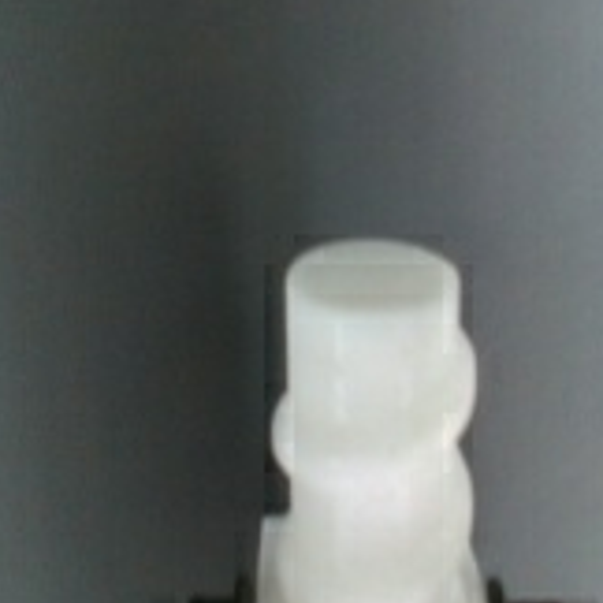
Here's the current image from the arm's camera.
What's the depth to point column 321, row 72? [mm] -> 110 mm
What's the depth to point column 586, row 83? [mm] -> 112 mm
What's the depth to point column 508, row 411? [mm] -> 122 mm
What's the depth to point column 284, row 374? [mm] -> 118 mm
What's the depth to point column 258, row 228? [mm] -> 114 mm
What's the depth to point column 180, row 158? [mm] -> 112 mm
